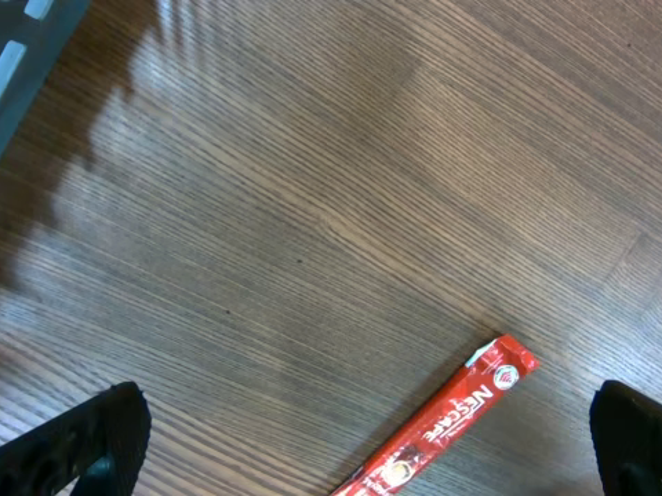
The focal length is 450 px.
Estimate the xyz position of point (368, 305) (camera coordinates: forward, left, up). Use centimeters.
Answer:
(24.4, -2.1, -3.1)

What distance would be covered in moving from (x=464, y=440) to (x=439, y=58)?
0.22m

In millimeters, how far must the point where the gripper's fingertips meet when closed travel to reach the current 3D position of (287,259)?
148

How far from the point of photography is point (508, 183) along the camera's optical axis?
0.776 ft

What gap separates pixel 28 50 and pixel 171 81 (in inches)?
2.30

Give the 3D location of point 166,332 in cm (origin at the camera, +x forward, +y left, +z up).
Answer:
(24.0, 8.5, -4.4)

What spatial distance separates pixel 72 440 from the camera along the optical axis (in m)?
0.08

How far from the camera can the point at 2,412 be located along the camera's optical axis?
243mm

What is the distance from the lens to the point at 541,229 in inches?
9.54

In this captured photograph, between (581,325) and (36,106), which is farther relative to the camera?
(581,325)

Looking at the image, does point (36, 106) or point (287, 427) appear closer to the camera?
point (36, 106)

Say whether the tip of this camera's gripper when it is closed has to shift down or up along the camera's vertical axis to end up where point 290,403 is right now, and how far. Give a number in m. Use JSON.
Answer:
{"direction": "down", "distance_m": 0.052}

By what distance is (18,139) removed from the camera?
22.0 cm

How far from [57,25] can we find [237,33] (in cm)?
7.2

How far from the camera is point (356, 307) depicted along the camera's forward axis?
0.24m

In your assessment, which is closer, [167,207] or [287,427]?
[167,207]

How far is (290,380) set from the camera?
0.818 feet

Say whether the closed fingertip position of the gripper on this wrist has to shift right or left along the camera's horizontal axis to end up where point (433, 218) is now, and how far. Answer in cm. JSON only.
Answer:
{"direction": "right", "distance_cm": 4.8}

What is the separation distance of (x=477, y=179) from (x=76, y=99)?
0.20 meters

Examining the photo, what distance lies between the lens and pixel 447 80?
0.738 feet

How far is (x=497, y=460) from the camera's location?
0.878 ft

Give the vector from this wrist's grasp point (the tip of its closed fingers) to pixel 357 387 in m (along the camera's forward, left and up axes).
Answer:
(0.158, -0.008, -0.045)

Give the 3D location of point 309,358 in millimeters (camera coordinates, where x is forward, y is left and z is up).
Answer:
(248, 11, -61)

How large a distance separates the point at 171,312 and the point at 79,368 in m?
0.06

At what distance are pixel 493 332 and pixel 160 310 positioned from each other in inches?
7.17
